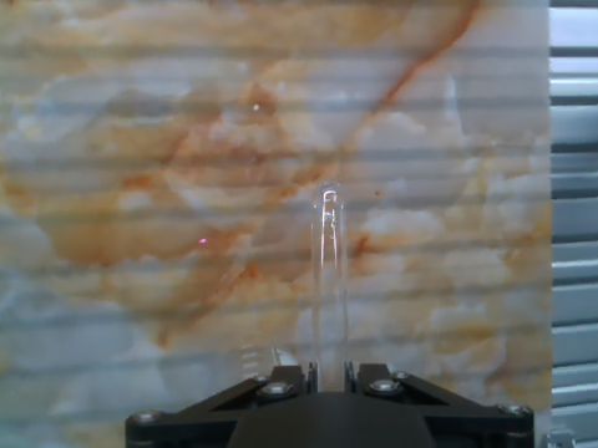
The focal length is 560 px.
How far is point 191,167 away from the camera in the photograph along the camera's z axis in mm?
438

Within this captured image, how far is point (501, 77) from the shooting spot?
17.97 inches

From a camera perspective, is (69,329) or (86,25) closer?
(86,25)

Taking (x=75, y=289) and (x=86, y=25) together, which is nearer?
(x=86, y=25)

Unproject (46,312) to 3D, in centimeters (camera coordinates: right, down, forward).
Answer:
(-19.0, 6.7, 44.3)

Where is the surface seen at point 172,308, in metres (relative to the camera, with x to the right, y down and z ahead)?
(-0.099, 0.066, 0.455)

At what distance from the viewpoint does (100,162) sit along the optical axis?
429mm

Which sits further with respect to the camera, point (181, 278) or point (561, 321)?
point (561, 321)

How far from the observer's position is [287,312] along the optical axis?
1.533 feet

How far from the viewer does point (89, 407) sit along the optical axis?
0.460 metres

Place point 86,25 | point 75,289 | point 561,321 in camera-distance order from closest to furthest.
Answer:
point 86,25 < point 75,289 < point 561,321

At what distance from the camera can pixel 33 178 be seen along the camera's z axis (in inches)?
16.75

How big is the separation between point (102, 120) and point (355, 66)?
0.194 meters

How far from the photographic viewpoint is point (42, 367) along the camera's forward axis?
0.450 meters

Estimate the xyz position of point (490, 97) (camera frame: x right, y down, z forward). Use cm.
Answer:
(15.9, -10.5, 45.8)

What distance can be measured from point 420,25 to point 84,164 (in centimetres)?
27.9

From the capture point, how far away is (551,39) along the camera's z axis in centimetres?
45.7

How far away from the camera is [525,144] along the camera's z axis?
0.469 m

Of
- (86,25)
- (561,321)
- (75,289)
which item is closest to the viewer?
(86,25)

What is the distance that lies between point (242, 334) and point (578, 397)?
0.324 m

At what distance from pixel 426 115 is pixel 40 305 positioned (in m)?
0.334

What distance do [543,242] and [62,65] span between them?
0.412 meters

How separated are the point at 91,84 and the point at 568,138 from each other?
1.272ft
